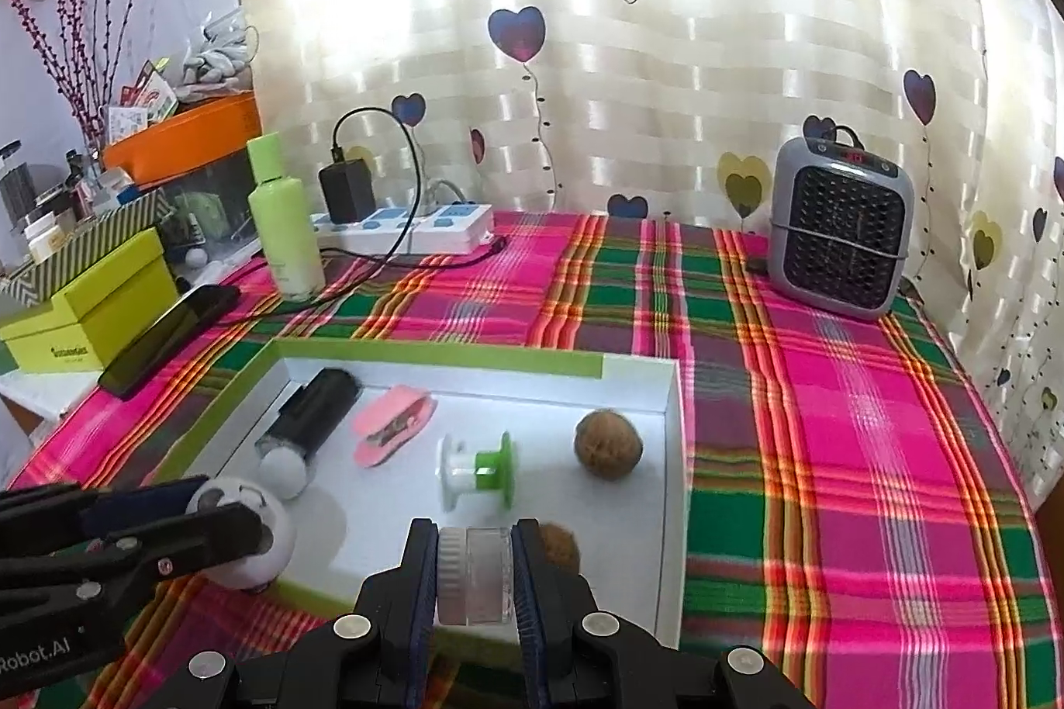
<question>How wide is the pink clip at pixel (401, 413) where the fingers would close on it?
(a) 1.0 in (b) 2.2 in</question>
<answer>(a)</answer>
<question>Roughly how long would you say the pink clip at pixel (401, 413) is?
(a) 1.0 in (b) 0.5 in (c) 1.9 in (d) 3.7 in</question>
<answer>(c)</answer>
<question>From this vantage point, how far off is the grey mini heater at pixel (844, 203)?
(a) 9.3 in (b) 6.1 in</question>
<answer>(a)</answer>
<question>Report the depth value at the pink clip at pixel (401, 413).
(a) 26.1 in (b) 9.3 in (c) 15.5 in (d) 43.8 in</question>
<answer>(b)</answer>
